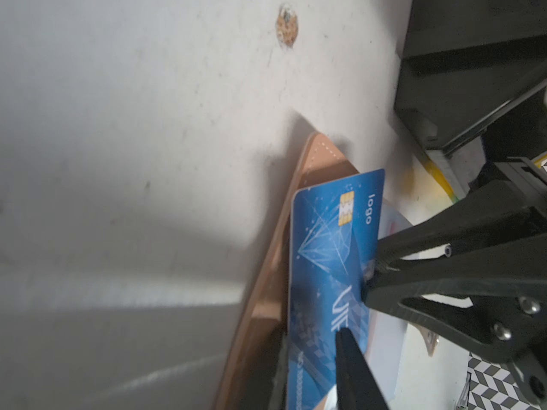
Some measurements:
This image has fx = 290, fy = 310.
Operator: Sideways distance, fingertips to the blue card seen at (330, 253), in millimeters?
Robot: 13 mm right or so.
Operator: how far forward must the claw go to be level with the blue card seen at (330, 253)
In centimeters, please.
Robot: 2.0 cm from the fingertips.
